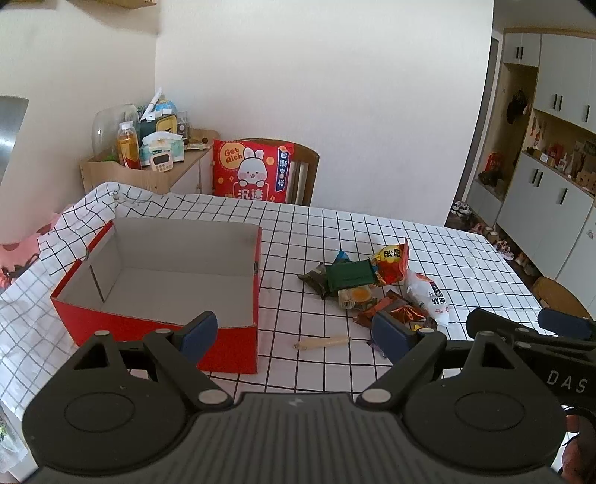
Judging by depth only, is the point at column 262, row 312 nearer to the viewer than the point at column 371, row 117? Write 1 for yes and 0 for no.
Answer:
1
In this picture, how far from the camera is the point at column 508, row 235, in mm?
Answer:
roughly 2127 mm
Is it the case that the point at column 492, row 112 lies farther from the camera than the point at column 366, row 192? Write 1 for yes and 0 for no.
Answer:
1
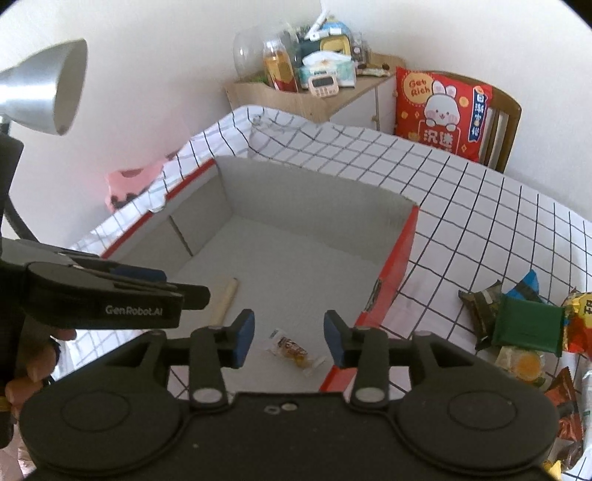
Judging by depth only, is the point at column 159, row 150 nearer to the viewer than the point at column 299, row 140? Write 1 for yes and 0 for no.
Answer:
0
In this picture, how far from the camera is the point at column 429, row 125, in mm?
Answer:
roughly 802 mm
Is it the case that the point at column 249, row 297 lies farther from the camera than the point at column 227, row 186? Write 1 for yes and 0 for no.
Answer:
0
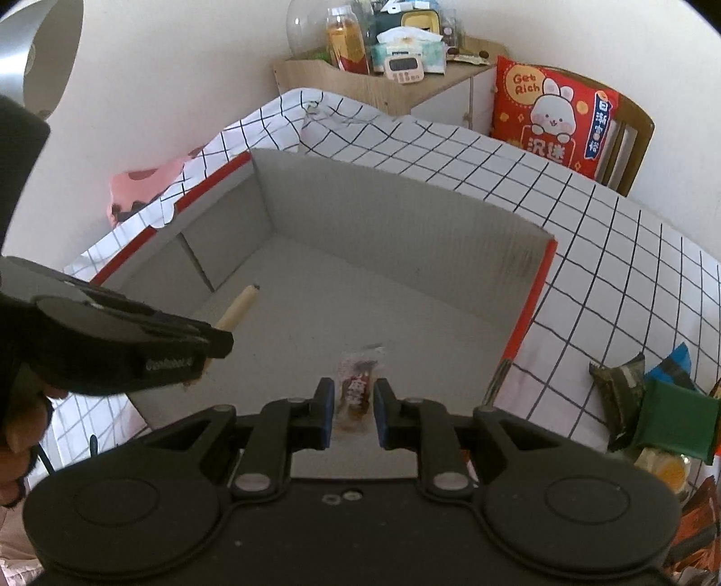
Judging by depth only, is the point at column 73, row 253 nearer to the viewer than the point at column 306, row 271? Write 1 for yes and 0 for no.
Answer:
0
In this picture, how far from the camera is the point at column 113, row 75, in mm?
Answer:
roughly 363 mm
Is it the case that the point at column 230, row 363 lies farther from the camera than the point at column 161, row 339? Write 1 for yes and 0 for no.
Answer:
1
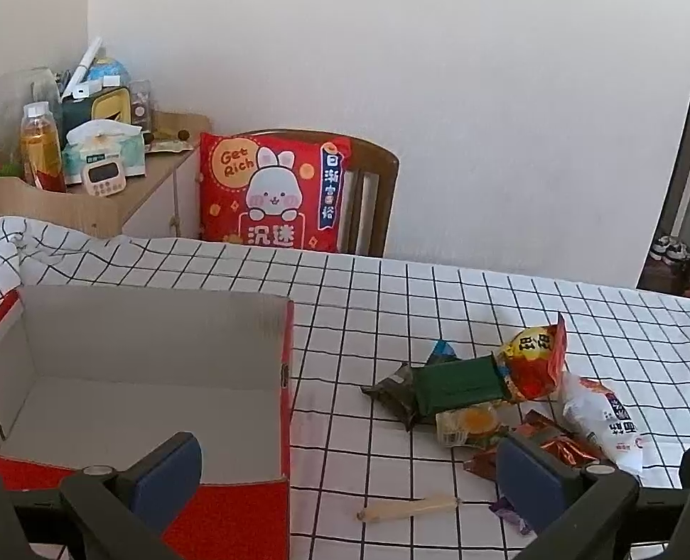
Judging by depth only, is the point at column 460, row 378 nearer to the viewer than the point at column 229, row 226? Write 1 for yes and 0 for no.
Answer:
1
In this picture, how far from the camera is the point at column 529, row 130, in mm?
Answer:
roughly 1274 mm
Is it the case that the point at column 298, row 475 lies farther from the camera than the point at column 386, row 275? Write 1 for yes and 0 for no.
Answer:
0
